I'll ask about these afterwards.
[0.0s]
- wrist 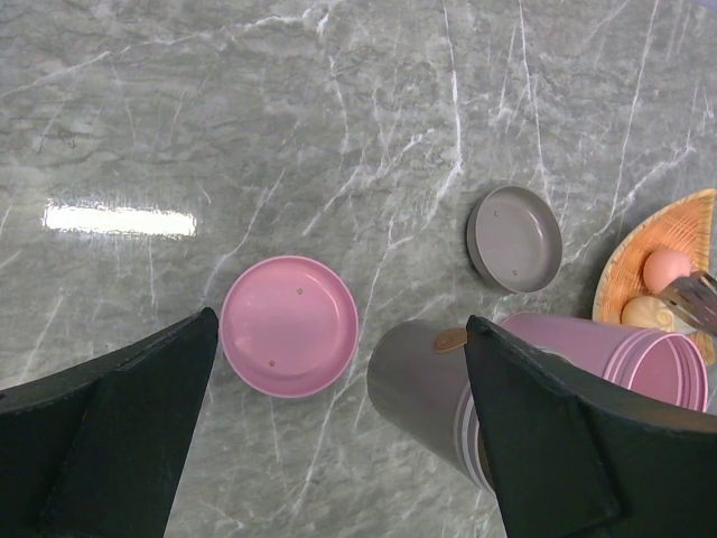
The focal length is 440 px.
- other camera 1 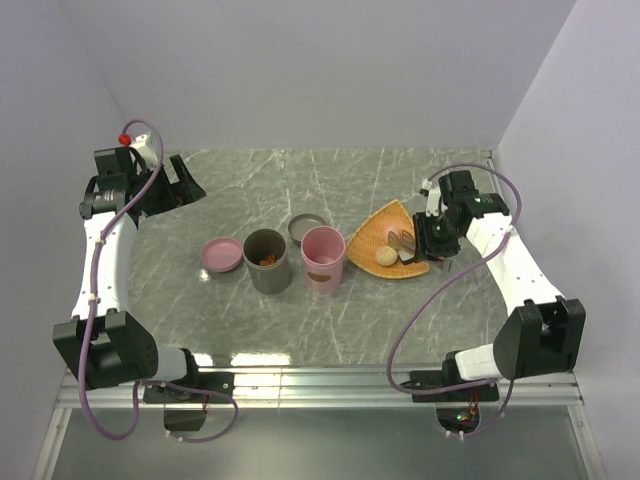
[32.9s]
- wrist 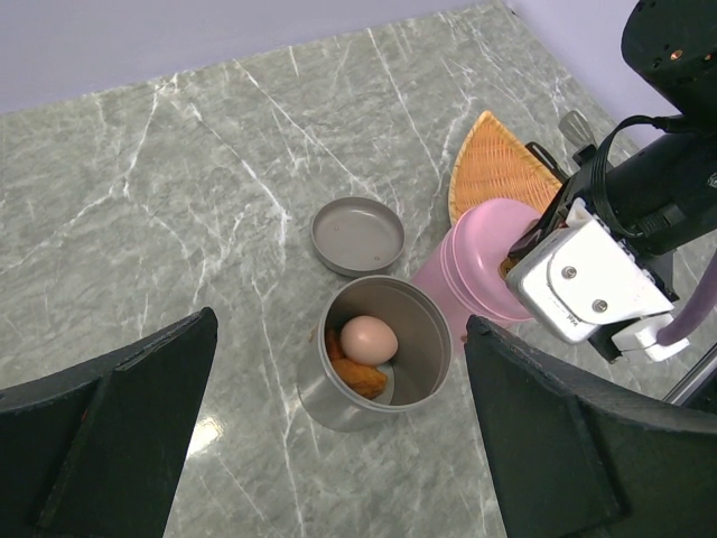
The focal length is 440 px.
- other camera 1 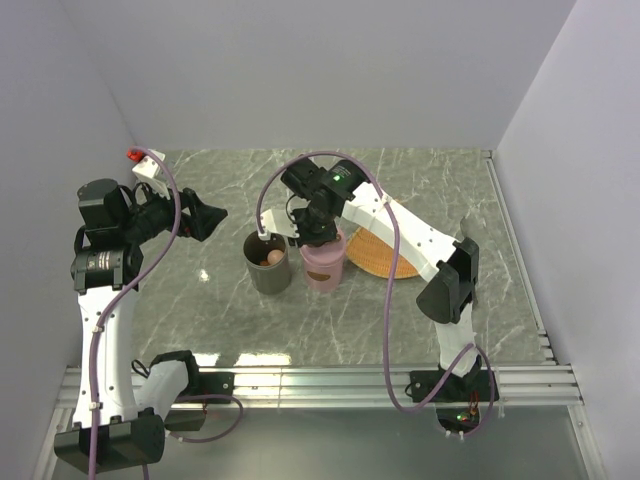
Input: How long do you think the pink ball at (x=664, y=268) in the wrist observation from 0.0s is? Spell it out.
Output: six centimetres
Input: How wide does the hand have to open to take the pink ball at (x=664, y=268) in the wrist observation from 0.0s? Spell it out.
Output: four centimetres
